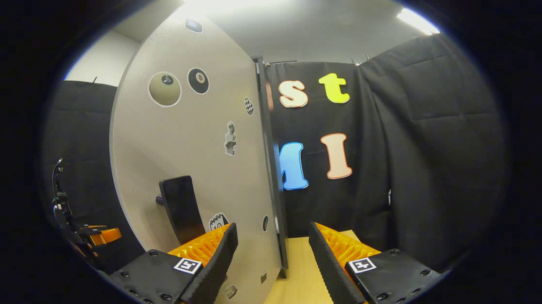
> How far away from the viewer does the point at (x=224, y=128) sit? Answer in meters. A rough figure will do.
Roughly 0.23 meters
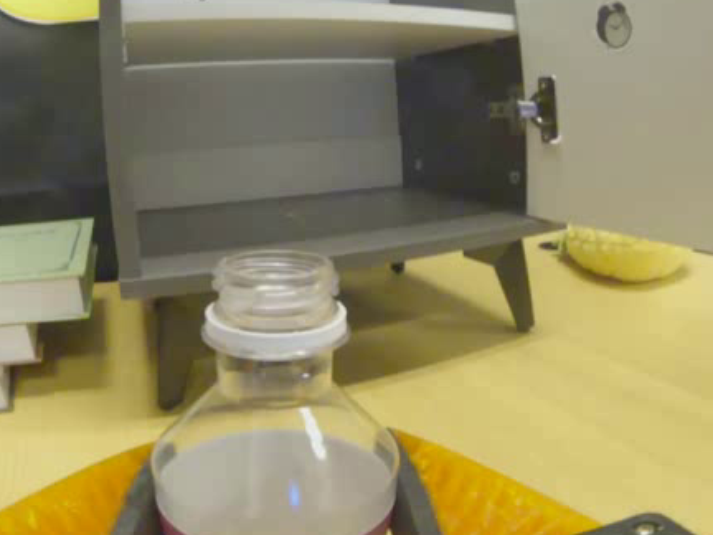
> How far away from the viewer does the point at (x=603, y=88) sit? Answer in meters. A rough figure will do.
Roughly 0.37 meters
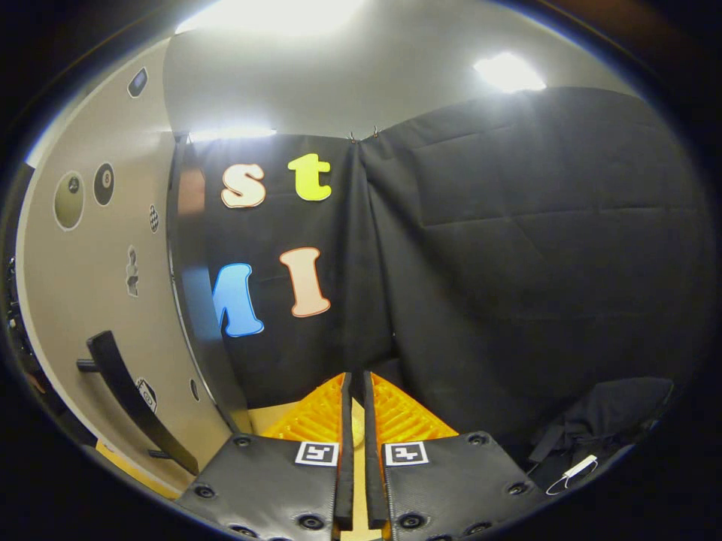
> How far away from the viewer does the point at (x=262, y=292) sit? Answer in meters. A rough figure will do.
Roughly 0.86 meters
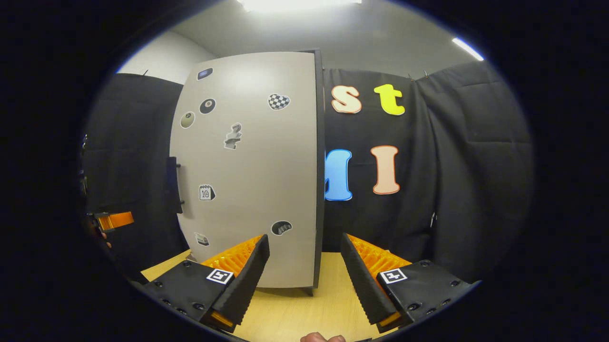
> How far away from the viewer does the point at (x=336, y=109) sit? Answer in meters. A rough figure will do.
Roughly 0.79 meters
